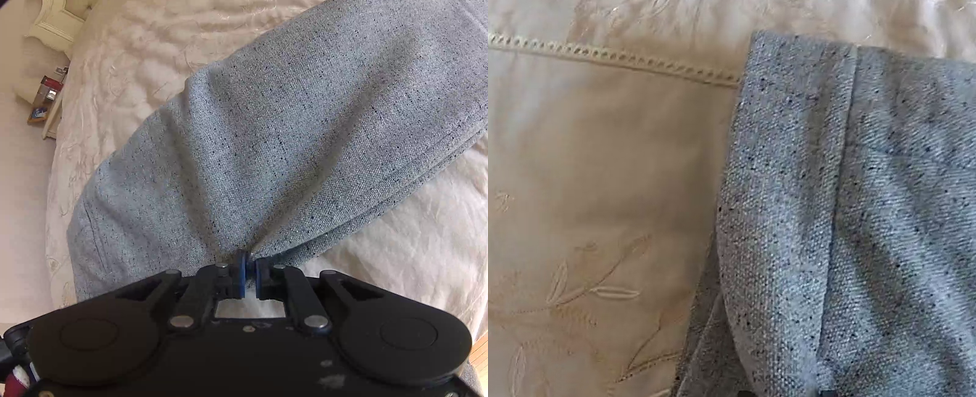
Looking at this photo, what's the depth of the point at 596,338, in cm?
Approx. 17.1 centimetres
How far does the point at 599,311 lie from the point of view of this shot, in cm?
Approx. 17.5 centimetres
how far away is the point at 643,315 from the camera in this shot
Use cm.
Approx. 17.5 centimetres
